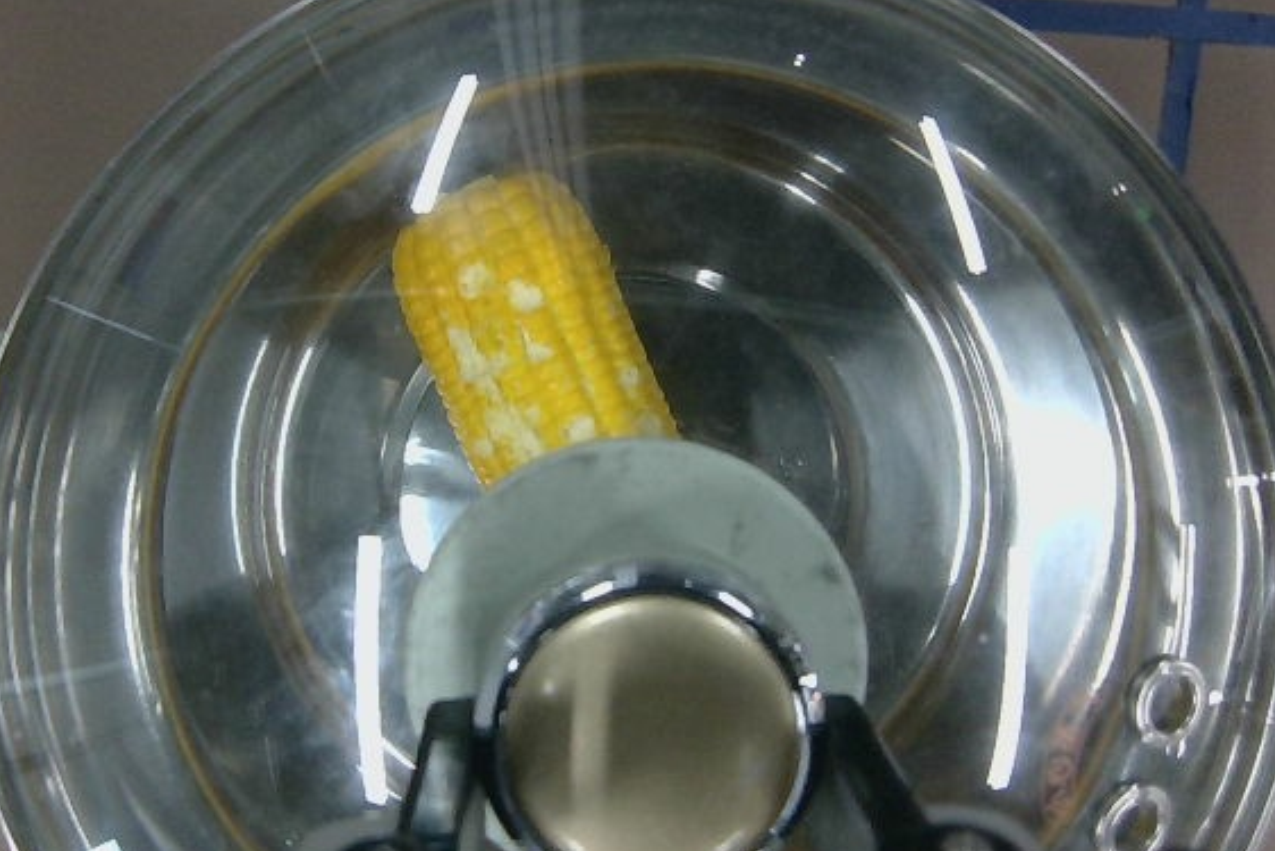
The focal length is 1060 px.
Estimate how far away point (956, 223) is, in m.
0.219
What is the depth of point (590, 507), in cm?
15.7
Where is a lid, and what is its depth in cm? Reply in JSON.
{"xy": [1010, 420], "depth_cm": 24.1}
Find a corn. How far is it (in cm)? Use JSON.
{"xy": [513, 318], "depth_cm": 23.0}
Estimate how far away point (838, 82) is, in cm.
19.8
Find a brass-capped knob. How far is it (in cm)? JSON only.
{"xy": [647, 727], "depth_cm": 13.4}
